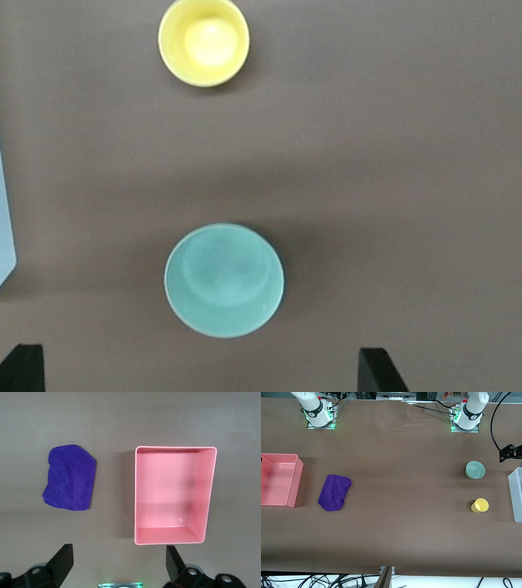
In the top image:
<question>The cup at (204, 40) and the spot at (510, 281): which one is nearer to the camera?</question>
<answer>the cup at (204, 40)</answer>
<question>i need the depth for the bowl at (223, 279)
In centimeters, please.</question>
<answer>58.9 cm</answer>
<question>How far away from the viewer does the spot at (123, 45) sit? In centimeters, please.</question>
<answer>51.9 cm</answer>
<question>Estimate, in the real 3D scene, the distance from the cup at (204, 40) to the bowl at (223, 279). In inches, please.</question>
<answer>10.1 in</answer>
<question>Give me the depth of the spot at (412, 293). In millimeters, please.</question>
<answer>595 mm</answer>
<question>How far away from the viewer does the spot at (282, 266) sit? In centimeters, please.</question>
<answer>58.3 cm</answer>
